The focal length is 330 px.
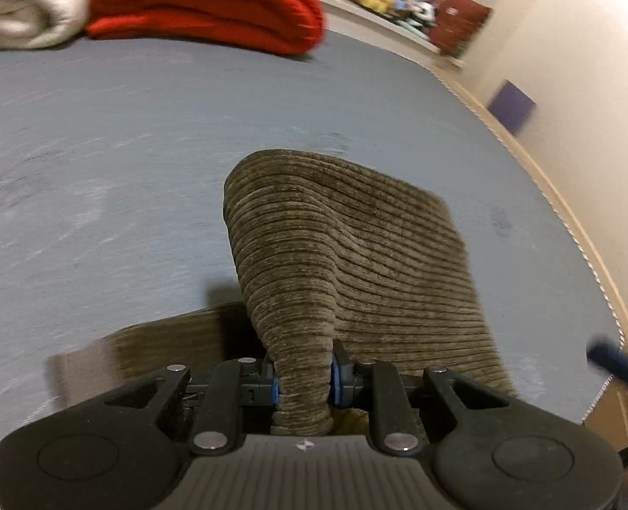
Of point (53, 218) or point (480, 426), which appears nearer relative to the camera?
point (480, 426)

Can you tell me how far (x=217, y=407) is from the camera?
0.238ft

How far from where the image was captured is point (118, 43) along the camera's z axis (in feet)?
1.541

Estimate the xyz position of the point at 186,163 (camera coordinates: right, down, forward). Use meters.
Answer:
(-0.134, -0.098, 0.315)

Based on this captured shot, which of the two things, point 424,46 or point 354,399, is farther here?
point 424,46

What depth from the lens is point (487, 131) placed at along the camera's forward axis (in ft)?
3.617

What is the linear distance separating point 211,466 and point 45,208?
0.934 feet

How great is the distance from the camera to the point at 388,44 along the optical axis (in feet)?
4.279

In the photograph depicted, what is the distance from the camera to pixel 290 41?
677 mm

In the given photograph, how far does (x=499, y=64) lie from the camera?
137.9 centimetres

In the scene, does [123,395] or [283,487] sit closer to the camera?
[283,487]

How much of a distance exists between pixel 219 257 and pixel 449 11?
181.2 cm

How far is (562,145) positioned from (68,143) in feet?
5.765

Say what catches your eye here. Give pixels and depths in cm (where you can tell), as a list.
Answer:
- pants (352,255)
- grey bed cover (99,172): 26.1 cm
- folded red blanket (213,11): 56.0 cm

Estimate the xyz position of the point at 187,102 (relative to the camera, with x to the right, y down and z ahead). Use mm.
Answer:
(-177, -218, 399)

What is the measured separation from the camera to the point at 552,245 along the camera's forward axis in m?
0.679

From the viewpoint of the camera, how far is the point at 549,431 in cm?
5.3

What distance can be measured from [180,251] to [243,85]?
382 millimetres
